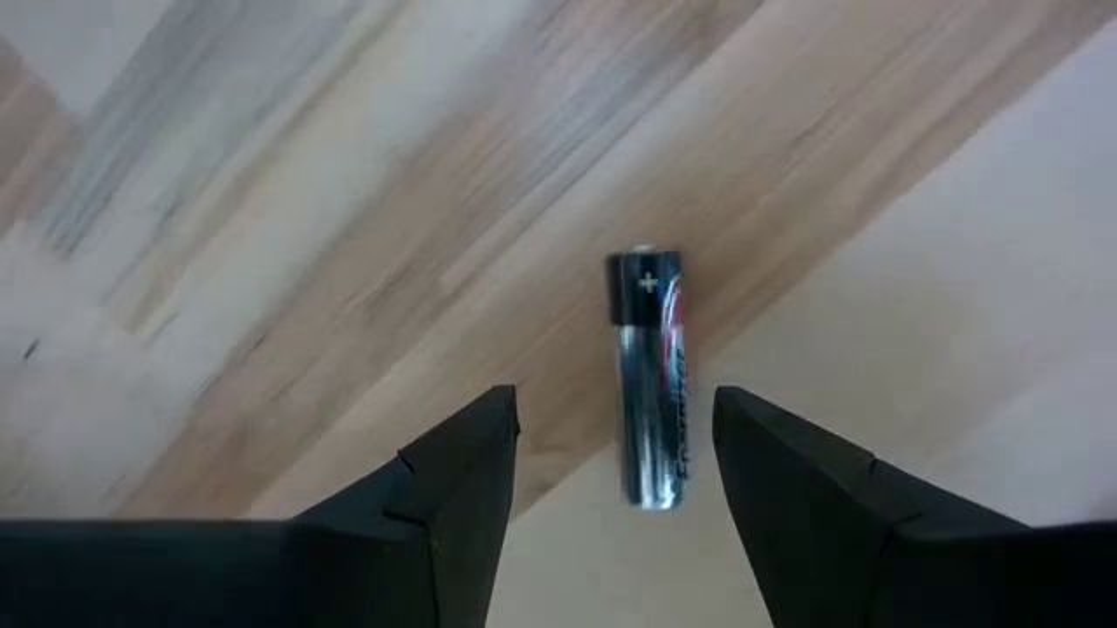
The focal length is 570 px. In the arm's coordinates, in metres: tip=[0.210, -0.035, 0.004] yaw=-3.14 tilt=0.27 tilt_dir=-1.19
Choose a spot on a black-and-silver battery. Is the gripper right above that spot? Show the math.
Black-and-silver battery: pixel (646, 269)
Where the gripper would land: (616, 414)
Gap right in the picture: about 0.005 m
Gap up in the picture: about 0.028 m
Picture right, in the arm's axes = (cos(yaw), sin(yaw)) = (cos(-3.14), sin(-3.14)) = (-1.000, -0.002)
Picture up, in the arm's axes = (-sin(yaw), cos(yaw)) = (0.002, -1.000)
Move = gap right * picture right + gap up * picture up = 0.005 * (-1.000, -0.002) + 0.028 * (0.002, -1.000) = (-0.005, -0.028) m
Goal = tip + move = (0.210, -0.035) + (-0.005, -0.028) = (0.205, -0.063) m
Length of the move = sqrt((-0.005)^2 + (-0.028)^2) = 0.028 m
Lined up (within 0.02 m)? 0.028 >= 0.02, so no
